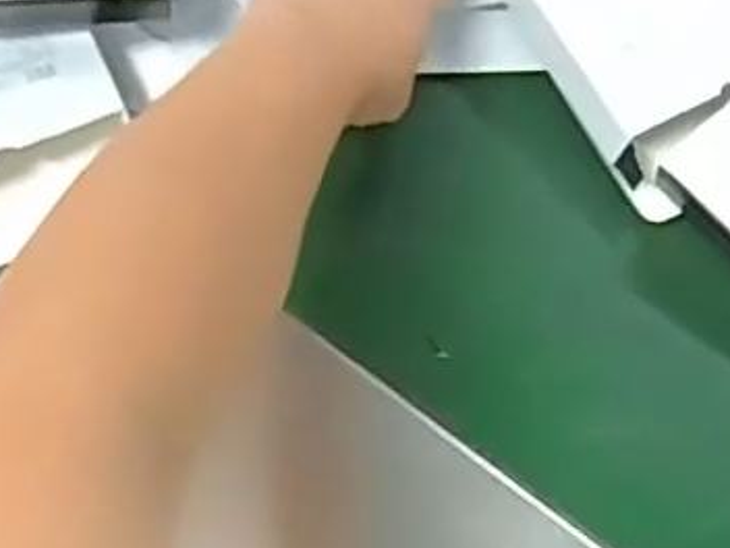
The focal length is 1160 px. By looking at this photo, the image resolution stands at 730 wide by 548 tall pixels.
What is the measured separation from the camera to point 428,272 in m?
0.566

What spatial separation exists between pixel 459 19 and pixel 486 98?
0.053m

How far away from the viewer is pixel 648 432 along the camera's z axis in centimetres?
52.8

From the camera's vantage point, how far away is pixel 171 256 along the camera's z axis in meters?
0.359

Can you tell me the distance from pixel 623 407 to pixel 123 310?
0.273 m

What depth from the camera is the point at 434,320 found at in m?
0.553

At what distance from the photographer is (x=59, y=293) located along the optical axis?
33.9 centimetres

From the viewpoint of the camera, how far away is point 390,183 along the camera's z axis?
1.949 ft

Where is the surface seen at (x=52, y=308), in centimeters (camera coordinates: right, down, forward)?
(-8.4, 0.9, 33.5)

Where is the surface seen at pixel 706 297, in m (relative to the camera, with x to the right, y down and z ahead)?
(0.167, 0.012, 0.549)

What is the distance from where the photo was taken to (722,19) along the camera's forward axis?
0.571 meters

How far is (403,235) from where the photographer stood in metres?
0.578

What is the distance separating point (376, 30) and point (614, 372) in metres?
0.193

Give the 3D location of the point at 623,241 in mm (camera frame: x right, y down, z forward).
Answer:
(127, -16, 557)

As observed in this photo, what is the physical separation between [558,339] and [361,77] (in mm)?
156

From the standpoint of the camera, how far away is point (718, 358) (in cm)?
53.9

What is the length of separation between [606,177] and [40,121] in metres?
0.280

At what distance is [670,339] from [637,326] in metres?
0.017
